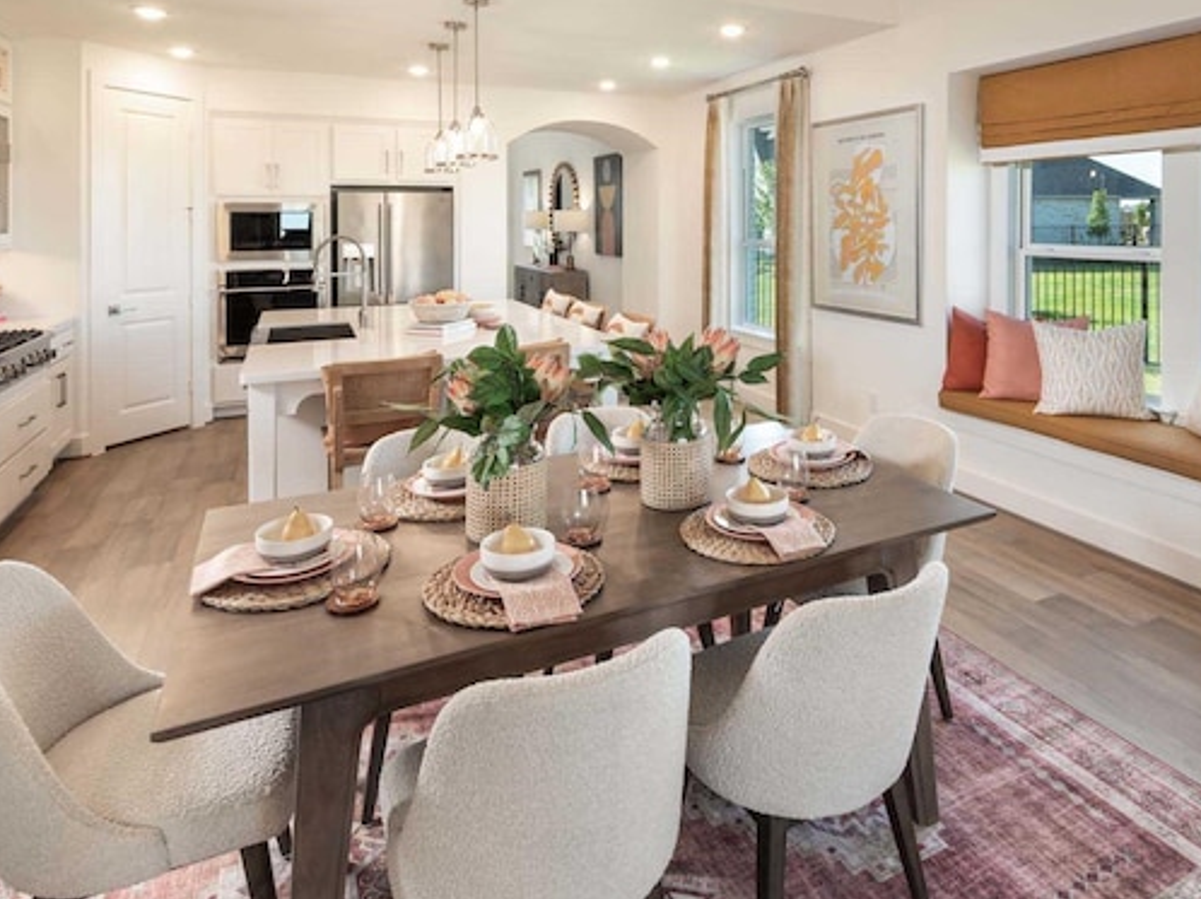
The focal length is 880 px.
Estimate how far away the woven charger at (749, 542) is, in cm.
183.0
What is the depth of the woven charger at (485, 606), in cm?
155.7
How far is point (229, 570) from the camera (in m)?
1.635
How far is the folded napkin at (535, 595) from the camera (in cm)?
152.0
